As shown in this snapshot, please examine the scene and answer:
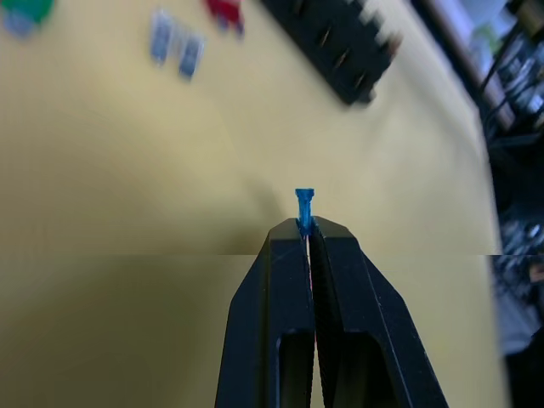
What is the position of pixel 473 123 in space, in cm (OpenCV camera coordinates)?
(30.5, -11.4, 49.9)

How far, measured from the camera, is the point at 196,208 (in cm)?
10.4

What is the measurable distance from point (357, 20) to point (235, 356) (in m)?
0.179

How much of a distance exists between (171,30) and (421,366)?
0.132 m

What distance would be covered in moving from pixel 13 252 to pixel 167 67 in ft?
0.254

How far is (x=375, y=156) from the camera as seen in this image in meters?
0.202

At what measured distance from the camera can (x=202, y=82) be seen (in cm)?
12.8

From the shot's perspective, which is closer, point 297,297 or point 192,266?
point 297,297

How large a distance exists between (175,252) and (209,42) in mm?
93

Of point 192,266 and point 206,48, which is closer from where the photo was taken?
point 192,266

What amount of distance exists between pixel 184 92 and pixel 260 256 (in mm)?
73

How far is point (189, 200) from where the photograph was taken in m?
0.103

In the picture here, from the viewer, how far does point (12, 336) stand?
0.064 m

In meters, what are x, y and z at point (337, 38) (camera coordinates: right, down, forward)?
(0.036, -0.087, 0.180)

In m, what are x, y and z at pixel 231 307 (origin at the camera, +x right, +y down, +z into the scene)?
(-0.007, 0.021, 0.064)

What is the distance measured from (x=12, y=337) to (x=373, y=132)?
203mm

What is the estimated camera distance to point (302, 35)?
17.9cm

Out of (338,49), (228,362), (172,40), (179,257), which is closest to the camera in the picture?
(228,362)

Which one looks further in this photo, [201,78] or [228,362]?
[201,78]

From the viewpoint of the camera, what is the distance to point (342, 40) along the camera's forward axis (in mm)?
181

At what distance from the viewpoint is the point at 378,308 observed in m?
0.062

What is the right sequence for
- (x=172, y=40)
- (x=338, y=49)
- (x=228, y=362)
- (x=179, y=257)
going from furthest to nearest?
(x=338, y=49)
(x=172, y=40)
(x=179, y=257)
(x=228, y=362)

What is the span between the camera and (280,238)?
0.263 ft
